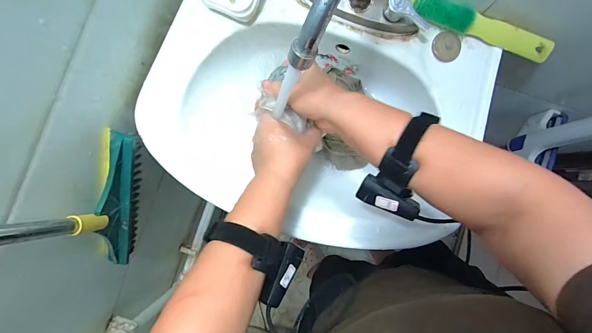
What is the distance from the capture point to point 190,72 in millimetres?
477

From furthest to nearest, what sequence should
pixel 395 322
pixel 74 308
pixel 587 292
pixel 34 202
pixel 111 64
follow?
pixel 74 308 > pixel 111 64 > pixel 34 202 > pixel 395 322 > pixel 587 292

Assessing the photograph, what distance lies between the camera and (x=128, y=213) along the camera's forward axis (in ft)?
1.578

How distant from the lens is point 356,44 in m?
0.478

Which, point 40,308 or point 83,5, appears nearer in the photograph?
point 83,5

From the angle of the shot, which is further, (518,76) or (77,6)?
(518,76)

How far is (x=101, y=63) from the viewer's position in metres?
0.389

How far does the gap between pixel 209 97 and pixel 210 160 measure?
9.5 cm

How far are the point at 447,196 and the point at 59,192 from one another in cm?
42.8

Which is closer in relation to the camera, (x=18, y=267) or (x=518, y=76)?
(x=18, y=267)

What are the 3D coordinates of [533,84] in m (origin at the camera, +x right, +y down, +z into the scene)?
(0.589, -0.202, 0.739)

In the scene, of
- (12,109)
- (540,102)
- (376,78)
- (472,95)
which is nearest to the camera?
(12,109)

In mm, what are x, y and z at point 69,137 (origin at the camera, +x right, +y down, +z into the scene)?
(-255, -34, 384)

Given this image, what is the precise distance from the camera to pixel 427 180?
29.0 cm

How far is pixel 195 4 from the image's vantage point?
18.02 inches

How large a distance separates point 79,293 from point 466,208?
0.640 metres

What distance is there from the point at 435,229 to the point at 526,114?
484 mm

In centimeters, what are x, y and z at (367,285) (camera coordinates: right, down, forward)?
(9.8, 16.0, 42.6)

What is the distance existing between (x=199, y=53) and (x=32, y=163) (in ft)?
0.799

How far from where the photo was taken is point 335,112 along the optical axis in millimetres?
341

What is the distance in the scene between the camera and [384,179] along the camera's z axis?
13.53 inches

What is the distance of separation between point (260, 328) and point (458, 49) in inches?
45.33

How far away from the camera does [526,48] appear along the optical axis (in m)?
0.439
